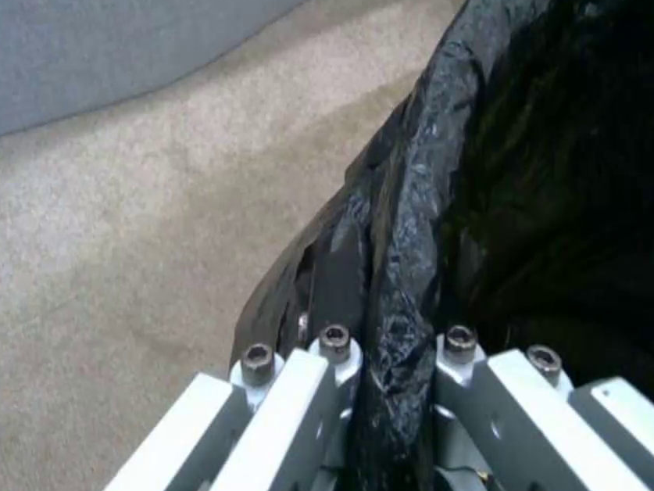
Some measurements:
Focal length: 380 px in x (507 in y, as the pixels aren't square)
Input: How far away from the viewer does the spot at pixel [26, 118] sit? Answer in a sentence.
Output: From the lens, the spot at pixel [26, 118] is about 17.5 inches away.
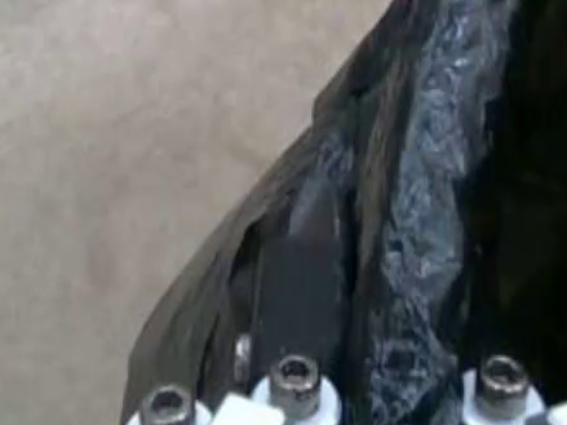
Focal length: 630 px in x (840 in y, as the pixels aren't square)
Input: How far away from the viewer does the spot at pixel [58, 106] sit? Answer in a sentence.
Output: From the lens, the spot at pixel [58, 106] is about 18.9 inches away.
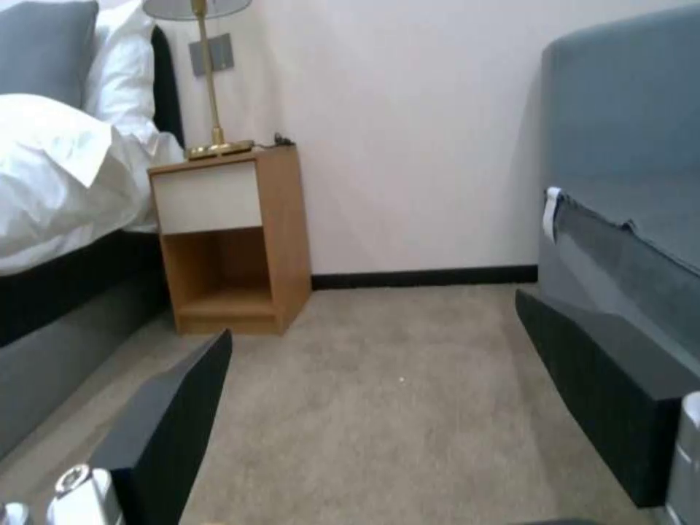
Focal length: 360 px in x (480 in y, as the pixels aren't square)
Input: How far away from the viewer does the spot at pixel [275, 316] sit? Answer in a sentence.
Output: From the lens, the spot at pixel [275, 316] is about 43.9 inches away.
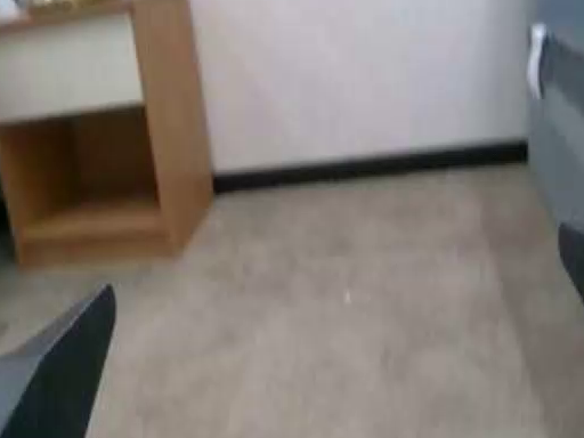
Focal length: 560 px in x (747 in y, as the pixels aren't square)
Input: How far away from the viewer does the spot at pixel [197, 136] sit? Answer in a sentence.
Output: From the lens, the spot at pixel [197, 136] is about 55.3 inches away.
